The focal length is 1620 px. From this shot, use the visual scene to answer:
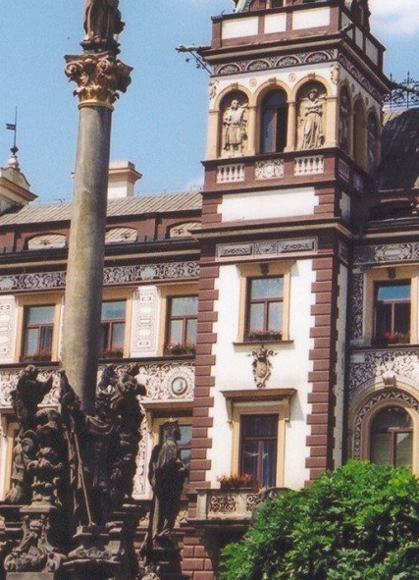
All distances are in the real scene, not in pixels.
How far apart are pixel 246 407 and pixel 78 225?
48.1 ft

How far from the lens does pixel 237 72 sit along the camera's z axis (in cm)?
4619

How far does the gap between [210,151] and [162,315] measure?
16.3ft

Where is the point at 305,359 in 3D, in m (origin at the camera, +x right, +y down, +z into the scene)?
(2.56, 1.85, 43.00)

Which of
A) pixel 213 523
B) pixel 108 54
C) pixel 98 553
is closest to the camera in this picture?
pixel 98 553

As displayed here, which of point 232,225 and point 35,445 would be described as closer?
point 35,445

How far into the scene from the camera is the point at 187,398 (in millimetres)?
45657

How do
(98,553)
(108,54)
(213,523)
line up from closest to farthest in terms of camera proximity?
(98,553) → (108,54) → (213,523)

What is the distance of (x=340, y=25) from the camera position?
45.2 metres

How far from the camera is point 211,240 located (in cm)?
4509

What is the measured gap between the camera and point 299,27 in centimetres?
4578

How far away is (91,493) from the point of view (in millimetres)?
27151

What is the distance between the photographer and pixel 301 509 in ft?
81.6

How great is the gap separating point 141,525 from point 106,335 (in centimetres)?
579

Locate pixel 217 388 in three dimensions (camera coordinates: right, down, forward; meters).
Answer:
(0.21, 2.66, 43.96)

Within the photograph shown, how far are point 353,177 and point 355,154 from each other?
1059 mm

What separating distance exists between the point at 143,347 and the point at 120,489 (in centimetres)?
1968

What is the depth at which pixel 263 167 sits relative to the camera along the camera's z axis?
148 feet

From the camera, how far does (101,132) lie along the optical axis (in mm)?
30853

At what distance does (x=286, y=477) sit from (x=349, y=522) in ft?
61.1

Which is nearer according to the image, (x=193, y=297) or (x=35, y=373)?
(x=35, y=373)

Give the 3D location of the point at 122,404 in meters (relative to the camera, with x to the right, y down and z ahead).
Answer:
(-1.49, 1.95, 27.66)

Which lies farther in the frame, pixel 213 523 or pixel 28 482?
pixel 213 523
